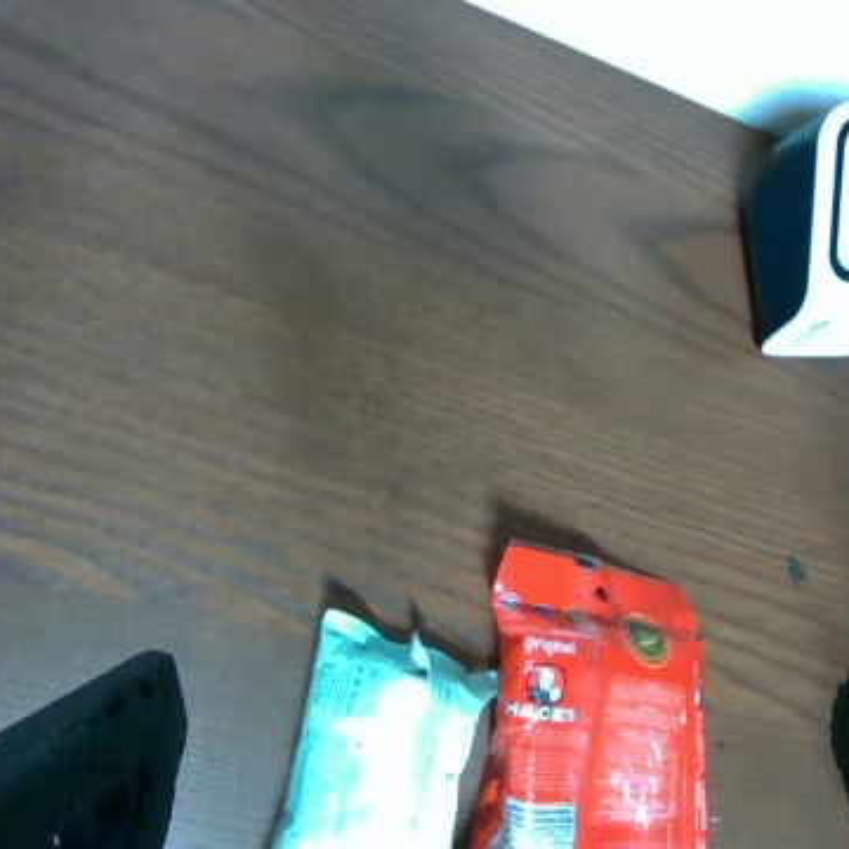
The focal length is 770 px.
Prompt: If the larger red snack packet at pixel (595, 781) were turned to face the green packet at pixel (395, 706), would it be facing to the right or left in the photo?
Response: Left

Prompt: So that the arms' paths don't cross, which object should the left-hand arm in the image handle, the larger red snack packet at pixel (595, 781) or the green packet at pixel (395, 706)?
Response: The green packet

